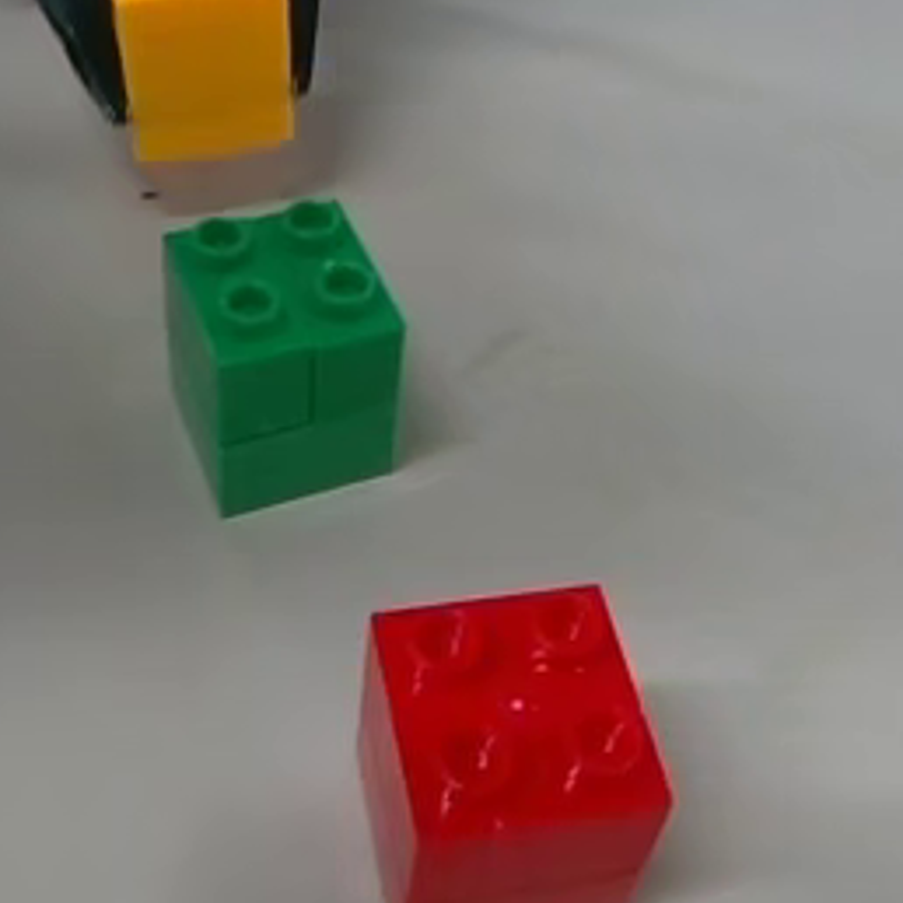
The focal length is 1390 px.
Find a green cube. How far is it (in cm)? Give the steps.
Pixel: (285, 327)
Edges: (253, 219), (323, 486)
Size in pixels = sqrt((323 - 253)^2 + (486 - 219)^2) = 276 px
True size ≈ 3.9 cm
Distance = focal length * true size / size in pixels = 1390 * 3.9 / 276 = 19.6 cm
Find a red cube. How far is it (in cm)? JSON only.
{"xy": [512, 764], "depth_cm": 13.5}
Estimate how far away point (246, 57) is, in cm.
21.6
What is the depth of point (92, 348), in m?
0.215
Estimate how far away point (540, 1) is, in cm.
28.3
